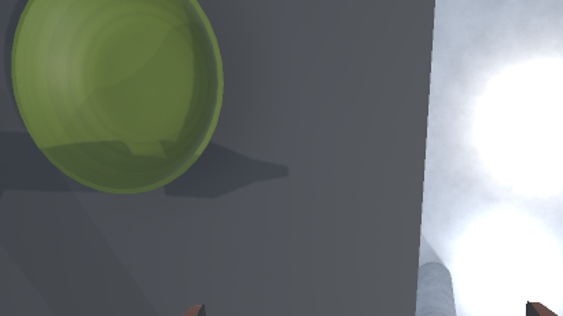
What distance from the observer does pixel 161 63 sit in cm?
30.8

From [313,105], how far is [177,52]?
0.090 metres

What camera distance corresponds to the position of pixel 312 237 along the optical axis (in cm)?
29.7

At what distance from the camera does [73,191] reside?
0.344 metres

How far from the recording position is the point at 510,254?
110.4 cm

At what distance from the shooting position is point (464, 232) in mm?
1130

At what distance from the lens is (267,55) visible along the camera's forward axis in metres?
0.291

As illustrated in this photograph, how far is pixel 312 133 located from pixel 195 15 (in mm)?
93

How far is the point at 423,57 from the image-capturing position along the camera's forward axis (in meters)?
0.264

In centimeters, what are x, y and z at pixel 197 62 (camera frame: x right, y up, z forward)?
(-5.0, 5.7, 29.9)

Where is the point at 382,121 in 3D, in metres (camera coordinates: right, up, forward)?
(0.059, 0.021, 0.275)

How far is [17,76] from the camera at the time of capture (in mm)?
303
